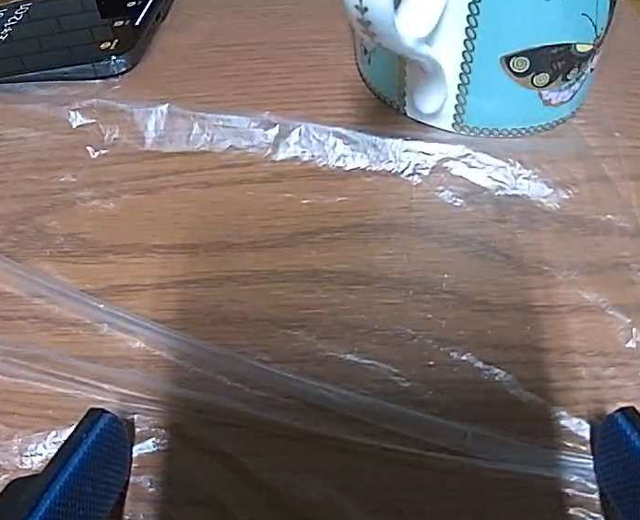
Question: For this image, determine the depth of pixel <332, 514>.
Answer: Maybe 10.3 centimeters.

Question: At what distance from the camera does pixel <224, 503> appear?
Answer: 10.6 centimeters.

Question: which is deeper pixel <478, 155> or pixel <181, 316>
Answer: I think pixel <478, 155>.

